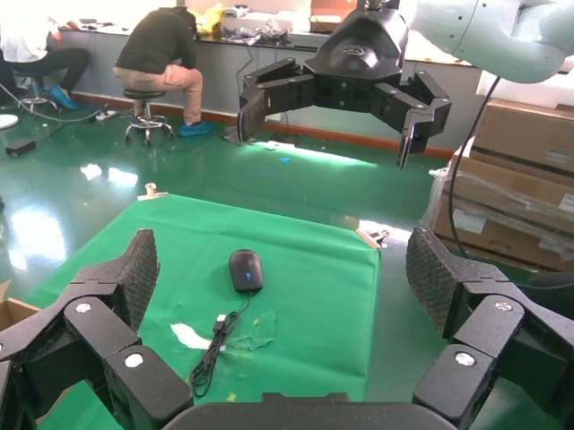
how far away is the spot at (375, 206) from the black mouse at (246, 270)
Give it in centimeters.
I get 230.3 cm.

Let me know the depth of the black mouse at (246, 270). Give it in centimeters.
Roughly 75.0 cm.

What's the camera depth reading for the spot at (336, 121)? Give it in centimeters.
I'd estimate 389.2 cm.

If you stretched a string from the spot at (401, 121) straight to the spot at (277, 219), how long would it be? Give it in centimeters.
approx 66.8 cm

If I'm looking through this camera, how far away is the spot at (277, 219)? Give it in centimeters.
96.4 cm or so.

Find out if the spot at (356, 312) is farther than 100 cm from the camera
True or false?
False.

